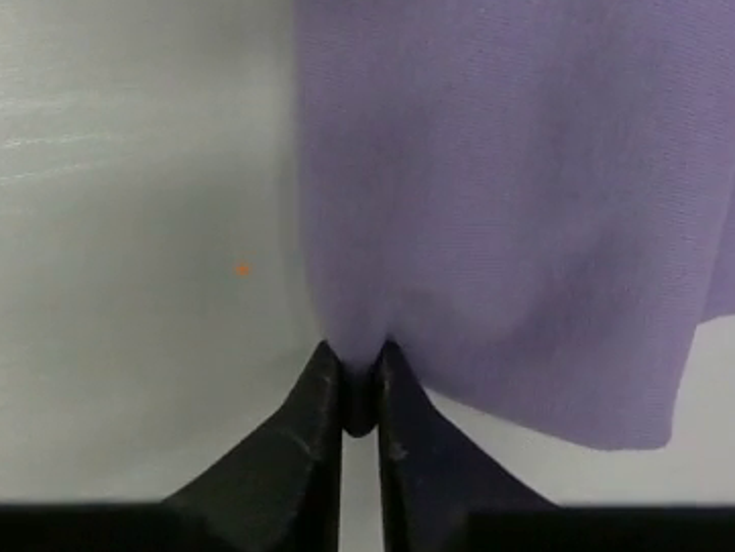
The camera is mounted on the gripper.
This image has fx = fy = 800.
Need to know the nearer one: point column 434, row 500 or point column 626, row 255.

Going with point column 434, row 500.

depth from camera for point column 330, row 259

Somewhere near 5.9 inches.

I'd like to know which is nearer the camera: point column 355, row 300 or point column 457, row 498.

Point column 457, row 498 is closest.

